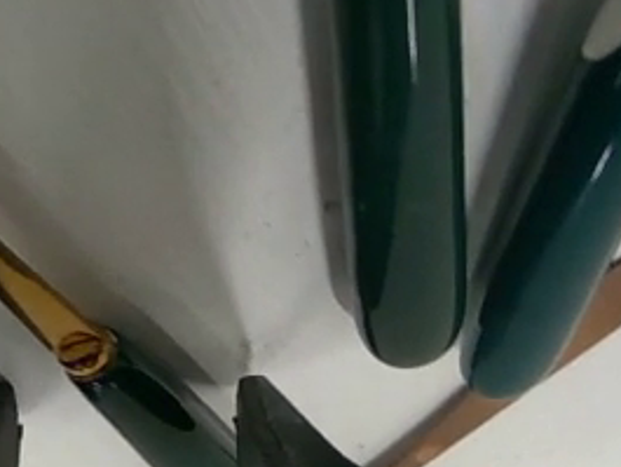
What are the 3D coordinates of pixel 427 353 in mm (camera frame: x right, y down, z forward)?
(17, 18, 139)

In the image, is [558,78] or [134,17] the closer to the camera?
[134,17]

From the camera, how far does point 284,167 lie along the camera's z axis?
114 millimetres

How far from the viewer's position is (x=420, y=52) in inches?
3.70

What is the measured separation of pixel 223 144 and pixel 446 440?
102mm

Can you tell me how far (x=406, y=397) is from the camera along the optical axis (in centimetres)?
17.3

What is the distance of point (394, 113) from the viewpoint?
100 mm

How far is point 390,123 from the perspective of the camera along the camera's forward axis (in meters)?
0.10

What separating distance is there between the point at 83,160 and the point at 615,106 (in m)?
0.06

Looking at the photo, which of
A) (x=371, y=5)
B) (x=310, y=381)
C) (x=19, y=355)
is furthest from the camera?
(x=310, y=381)

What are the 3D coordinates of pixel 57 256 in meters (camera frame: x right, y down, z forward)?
(-0.033, 0.003, 0.118)

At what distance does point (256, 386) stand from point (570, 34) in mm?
63

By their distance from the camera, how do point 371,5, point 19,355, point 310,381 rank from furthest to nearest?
point 310,381
point 19,355
point 371,5

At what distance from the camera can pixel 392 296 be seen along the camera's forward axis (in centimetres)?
12.5

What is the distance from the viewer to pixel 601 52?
101mm

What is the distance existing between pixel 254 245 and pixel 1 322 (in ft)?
0.12

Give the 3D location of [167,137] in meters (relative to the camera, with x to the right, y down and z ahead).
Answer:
(-0.016, -0.011, 0.106)

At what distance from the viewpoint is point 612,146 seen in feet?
0.35

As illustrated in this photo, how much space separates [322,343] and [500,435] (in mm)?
62

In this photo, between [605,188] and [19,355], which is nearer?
[605,188]

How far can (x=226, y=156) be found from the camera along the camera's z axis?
0.11m

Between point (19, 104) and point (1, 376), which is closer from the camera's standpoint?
point (19, 104)
